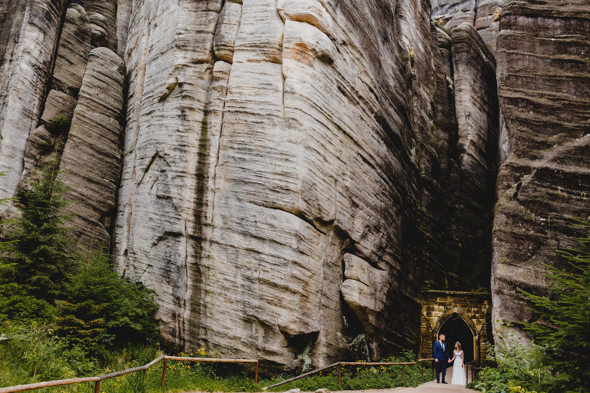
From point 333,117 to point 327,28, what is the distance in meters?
2.92

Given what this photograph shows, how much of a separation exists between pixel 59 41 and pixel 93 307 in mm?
13221

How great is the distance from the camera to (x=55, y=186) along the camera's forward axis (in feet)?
42.7

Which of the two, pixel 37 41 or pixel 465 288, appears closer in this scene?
pixel 37 41

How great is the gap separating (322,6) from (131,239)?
992 centimetres

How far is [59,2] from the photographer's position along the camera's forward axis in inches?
779

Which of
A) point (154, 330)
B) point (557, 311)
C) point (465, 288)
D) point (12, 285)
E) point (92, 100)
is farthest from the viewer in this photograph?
point (465, 288)

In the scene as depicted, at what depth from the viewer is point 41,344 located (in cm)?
910

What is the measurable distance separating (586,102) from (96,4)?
23568 millimetres

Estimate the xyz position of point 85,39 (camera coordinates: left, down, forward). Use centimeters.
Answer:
(932, -698, 2048)

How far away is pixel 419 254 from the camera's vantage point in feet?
65.1

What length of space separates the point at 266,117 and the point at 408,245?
875cm

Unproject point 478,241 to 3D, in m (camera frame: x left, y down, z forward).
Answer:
(-9.19, 2.26, 22.98)

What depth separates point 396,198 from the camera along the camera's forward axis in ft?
60.1

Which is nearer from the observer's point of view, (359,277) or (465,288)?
(359,277)

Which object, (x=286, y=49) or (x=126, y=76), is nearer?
(x=286, y=49)

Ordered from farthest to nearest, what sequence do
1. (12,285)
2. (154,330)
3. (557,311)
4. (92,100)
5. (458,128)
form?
(458,128) → (92,100) → (154,330) → (12,285) → (557,311)

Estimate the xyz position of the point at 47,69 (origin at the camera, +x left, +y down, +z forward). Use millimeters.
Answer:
(9945, -5088, 18469)

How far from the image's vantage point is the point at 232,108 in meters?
14.3

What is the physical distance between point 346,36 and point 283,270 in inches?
340

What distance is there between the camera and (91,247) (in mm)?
15234

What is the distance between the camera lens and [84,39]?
20.4m

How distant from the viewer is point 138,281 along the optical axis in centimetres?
1460
